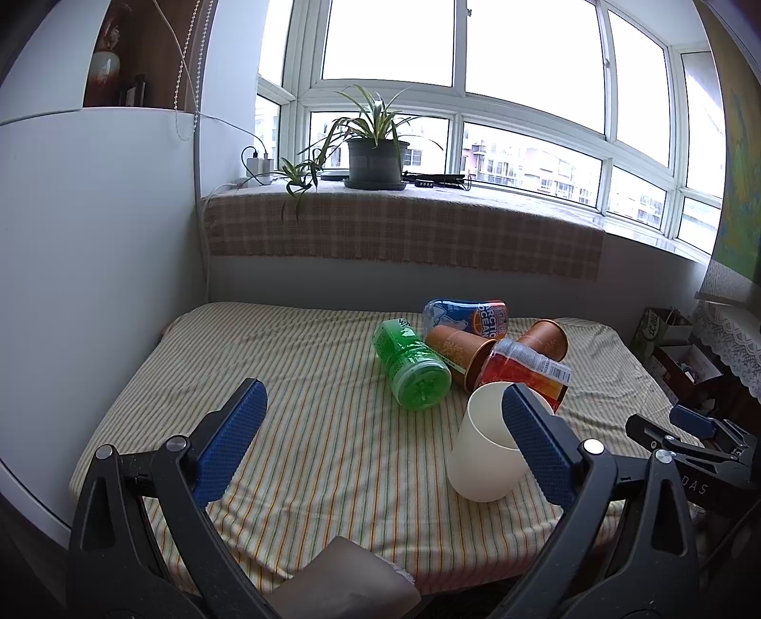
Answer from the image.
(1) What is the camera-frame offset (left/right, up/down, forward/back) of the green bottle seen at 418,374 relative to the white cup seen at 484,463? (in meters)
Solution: 0.038 m left, 0.044 m up, 0.108 m forward
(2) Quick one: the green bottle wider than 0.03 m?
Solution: Yes
